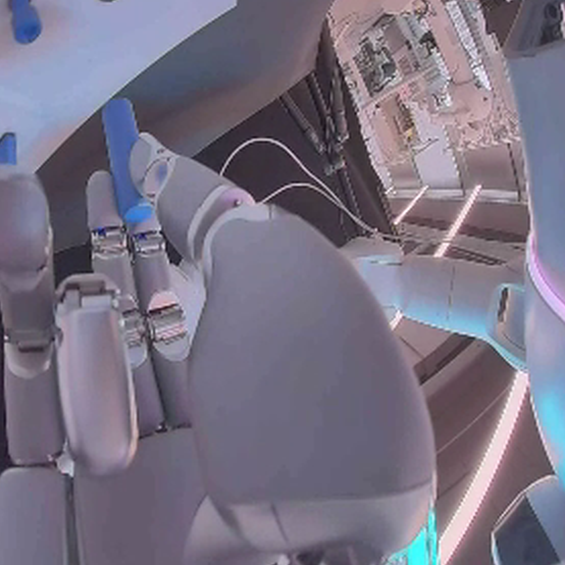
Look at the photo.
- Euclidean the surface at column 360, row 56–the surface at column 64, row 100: 396.0cm
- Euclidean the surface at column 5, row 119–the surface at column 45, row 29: 6.5cm
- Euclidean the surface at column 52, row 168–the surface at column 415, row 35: 385.2cm
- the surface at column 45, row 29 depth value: 8.3cm
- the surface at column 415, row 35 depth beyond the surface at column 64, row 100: 255.5cm
